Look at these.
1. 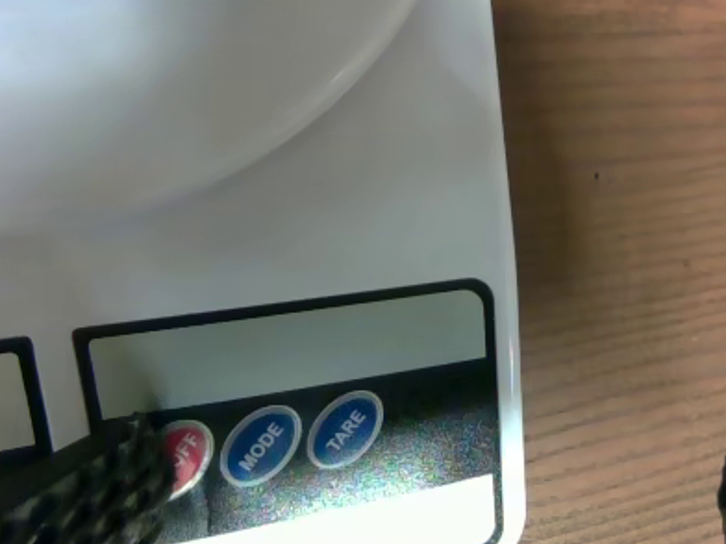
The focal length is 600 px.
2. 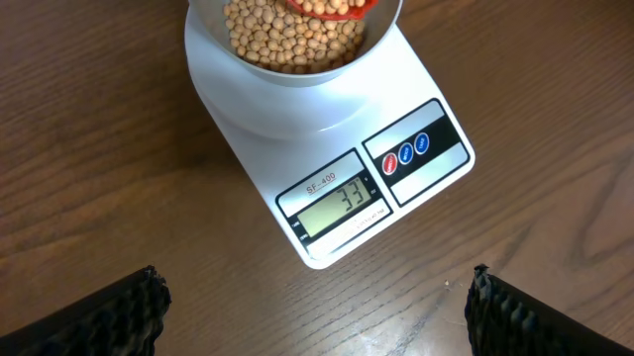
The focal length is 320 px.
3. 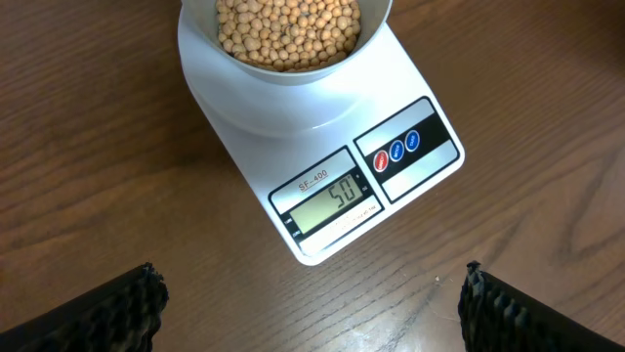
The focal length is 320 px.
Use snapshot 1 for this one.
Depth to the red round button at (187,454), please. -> 4.1 inches.
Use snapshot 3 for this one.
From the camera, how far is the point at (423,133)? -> 9.3 inches.
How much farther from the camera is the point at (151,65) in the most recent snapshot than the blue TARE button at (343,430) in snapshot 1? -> 5.4 inches.
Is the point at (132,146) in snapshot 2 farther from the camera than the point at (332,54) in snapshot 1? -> Yes.
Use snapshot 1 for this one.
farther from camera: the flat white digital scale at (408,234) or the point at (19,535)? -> The flat white digital scale at (408,234).
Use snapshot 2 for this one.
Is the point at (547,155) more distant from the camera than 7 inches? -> Yes.
